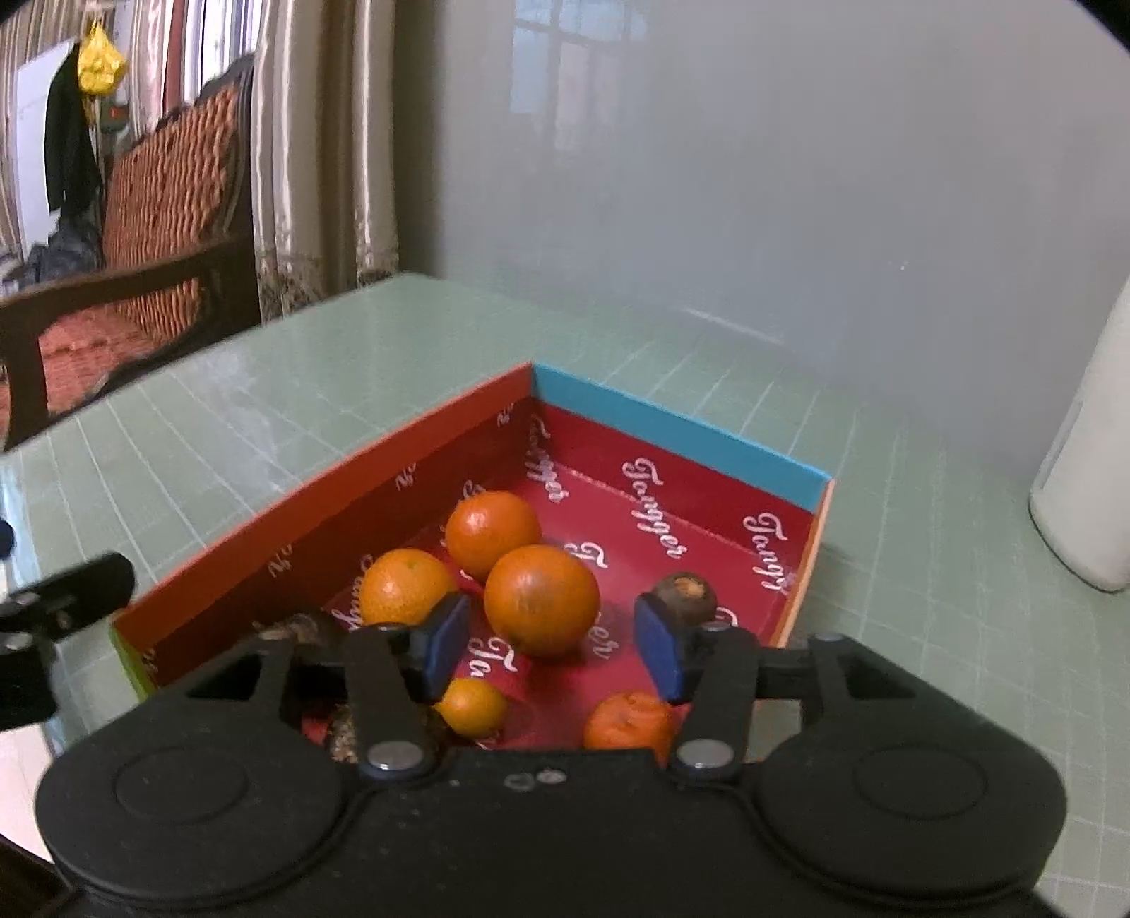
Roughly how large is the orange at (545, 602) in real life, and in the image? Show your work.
Physical span ≈ 4.2 cm
Edge pixels: (499, 561), (583, 636)
Span in the image = √((583 − 499)² + (636 − 561)²) = 113 px
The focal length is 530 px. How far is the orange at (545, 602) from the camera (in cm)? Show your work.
Depth = focal length × physical span ÷ span in the image = 530 × 4.2 ÷ 113 = 19.7 cm
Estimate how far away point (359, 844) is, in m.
0.041
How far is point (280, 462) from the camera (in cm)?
29.0
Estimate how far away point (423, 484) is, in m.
0.244
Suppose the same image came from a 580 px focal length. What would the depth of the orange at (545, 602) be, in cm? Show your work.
Depth = focal length × physical span ÷ span in the image = 580 × 4.2 ÷ 113 = 21.6 cm
